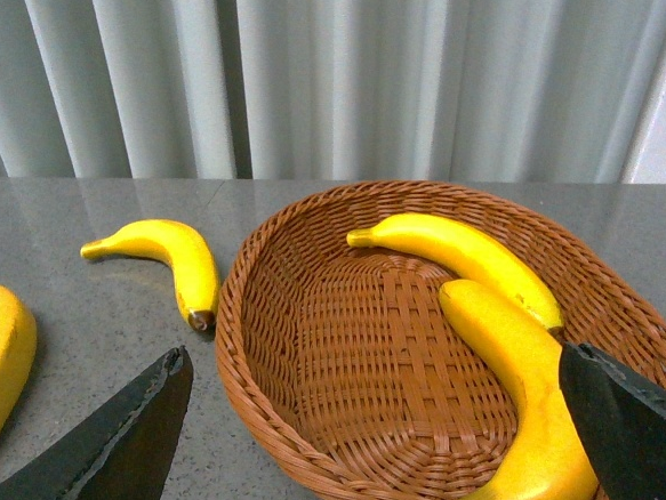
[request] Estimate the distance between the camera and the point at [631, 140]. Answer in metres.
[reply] Approximately 0.616 meters.
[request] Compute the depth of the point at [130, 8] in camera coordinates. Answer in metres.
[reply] Approximately 0.551 meters.
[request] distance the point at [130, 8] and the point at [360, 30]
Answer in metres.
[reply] Approximately 0.282 meters.
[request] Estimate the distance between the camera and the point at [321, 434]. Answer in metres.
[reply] Approximately 0.253 meters.
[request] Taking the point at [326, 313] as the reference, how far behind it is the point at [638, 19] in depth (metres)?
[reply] Approximately 0.202 meters.
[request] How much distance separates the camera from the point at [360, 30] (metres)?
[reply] Approximately 0.554 meters.
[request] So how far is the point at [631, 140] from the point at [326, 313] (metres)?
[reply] Approximately 0.524 meters.
